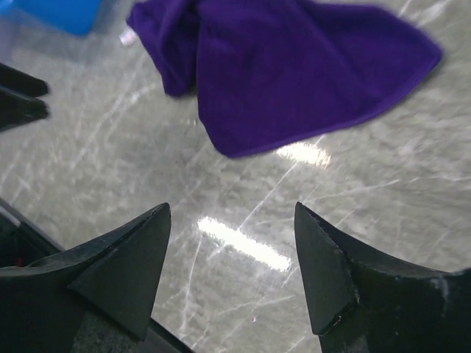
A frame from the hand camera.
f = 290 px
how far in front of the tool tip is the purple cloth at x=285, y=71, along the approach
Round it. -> That'd be 0.22 meters.
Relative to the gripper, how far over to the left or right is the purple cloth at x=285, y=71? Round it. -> Best guess: 0.05 meters right.
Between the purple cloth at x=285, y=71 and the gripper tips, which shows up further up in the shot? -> In the shot, the purple cloth at x=285, y=71 appears further up.
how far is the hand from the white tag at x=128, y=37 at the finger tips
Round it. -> The white tag at x=128, y=37 is 0.42 meters away.
